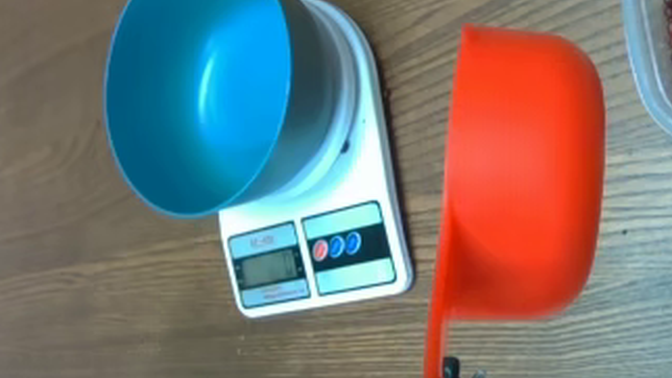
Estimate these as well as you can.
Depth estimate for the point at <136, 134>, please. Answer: 49.2 cm.
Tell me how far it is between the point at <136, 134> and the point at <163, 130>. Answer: 2.1 cm.
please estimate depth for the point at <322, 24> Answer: 44.9 cm.
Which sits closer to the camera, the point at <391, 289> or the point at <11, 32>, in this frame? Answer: The point at <391, 289>.
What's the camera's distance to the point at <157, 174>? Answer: 48.1 cm.
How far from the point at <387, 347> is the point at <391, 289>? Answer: 4.6 cm.
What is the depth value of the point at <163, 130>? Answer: 50.7 cm.
